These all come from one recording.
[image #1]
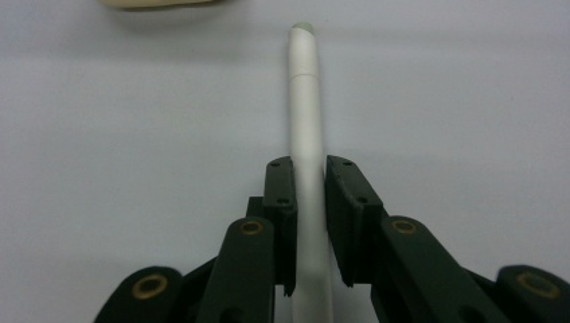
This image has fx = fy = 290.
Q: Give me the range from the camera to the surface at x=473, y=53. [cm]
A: 13 cm
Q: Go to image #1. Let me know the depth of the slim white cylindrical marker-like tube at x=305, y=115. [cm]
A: 10 cm
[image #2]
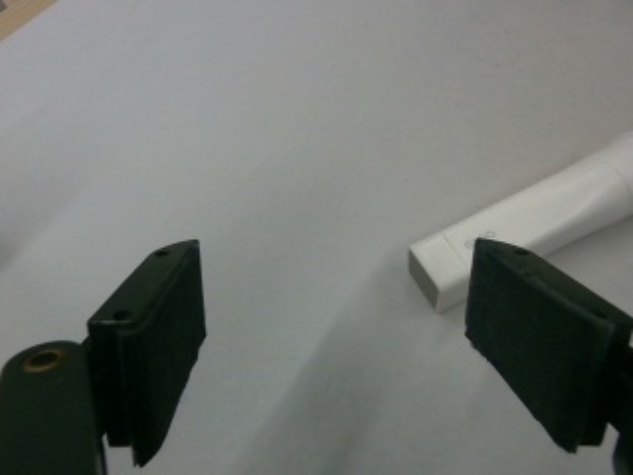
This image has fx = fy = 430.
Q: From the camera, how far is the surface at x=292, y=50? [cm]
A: 25 cm
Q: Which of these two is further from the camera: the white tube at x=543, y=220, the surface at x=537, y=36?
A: The surface at x=537, y=36
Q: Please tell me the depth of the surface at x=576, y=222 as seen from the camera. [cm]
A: 14 cm
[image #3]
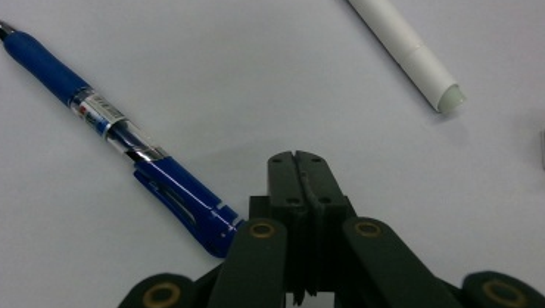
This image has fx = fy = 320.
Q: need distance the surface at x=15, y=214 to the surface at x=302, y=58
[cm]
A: 13 cm
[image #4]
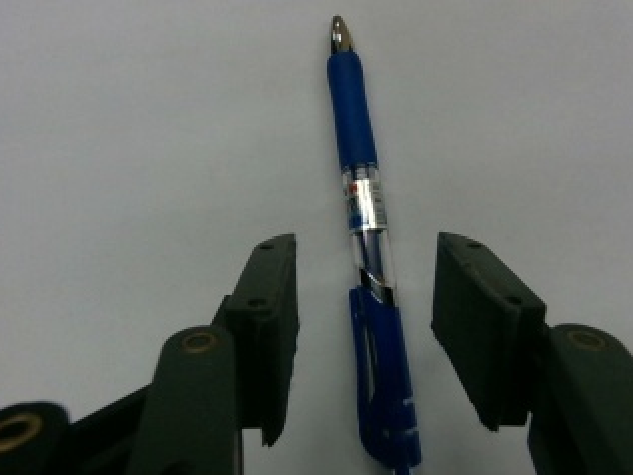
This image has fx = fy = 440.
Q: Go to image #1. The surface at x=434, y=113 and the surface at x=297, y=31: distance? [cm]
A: 7 cm
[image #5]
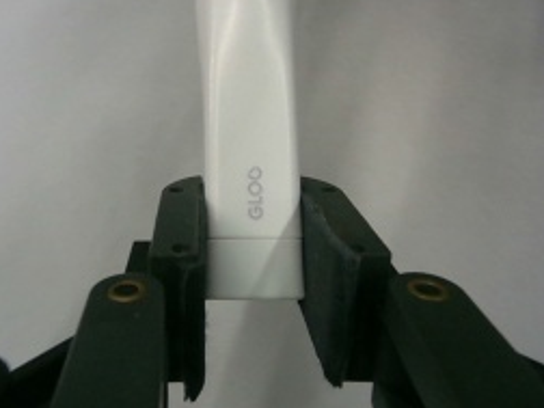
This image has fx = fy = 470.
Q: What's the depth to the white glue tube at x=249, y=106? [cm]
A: 8 cm
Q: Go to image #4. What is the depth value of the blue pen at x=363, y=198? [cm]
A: 13 cm
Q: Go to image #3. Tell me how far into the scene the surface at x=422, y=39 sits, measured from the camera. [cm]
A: 15 cm
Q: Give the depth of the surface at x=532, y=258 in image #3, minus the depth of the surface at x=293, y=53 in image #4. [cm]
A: -3 cm
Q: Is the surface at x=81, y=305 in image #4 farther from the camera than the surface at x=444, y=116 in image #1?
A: Yes
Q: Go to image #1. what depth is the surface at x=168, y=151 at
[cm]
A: 12 cm
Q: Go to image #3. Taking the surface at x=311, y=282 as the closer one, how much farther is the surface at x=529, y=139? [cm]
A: 6 cm
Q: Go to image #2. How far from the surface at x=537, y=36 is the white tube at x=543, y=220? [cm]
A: 14 cm
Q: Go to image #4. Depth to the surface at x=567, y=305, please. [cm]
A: 13 cm
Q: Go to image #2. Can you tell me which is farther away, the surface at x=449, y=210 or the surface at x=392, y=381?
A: The surface at x=449, y=210
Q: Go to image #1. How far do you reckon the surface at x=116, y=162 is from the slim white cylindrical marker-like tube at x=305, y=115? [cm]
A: 8 cm
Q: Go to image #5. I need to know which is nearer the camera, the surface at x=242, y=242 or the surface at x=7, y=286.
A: The surface at x=242, y=242
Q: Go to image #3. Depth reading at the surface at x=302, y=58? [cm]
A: 14 cm
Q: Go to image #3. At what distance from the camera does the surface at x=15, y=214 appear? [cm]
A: 11 cm
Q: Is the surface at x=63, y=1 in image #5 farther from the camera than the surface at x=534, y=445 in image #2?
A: Yes
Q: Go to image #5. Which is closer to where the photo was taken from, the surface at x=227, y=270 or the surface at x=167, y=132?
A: The surface at x=227, y=270
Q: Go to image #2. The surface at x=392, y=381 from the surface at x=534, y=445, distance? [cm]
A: 4 cm
